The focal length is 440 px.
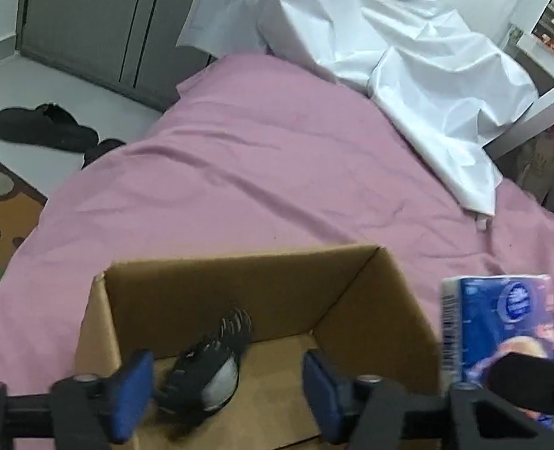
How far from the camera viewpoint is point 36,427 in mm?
81

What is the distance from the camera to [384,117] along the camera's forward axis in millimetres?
595

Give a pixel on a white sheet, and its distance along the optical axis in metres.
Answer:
(382, 18), 0.736 metres

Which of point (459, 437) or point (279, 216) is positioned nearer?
point (459, 437)

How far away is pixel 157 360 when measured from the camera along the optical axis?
238mm

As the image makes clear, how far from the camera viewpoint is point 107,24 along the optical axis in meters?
1.16

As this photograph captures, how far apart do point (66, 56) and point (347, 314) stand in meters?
1.36

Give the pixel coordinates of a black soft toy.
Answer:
(211, 371)

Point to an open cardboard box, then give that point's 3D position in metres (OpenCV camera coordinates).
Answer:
(382, 298), at (0.059, 0.040, 0.240)

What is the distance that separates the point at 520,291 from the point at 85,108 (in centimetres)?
124.8

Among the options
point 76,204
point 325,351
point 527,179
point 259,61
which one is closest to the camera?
point 325,351

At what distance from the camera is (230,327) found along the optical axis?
22.7cm

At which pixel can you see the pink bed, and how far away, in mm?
[292, 166], 434 mm

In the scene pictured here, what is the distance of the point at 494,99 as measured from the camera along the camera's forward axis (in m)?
0.71

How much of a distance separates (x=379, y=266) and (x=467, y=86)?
61.4 cm

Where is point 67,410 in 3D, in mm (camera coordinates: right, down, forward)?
(-43, 39, 78)

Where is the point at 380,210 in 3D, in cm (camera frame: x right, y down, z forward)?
(10.5, -1.5, 43.9)

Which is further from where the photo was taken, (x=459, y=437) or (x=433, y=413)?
(x=433, y=413)

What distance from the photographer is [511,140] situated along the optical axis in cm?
76.5

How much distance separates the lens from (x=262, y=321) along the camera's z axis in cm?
25.2

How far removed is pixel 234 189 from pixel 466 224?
11.48 inches
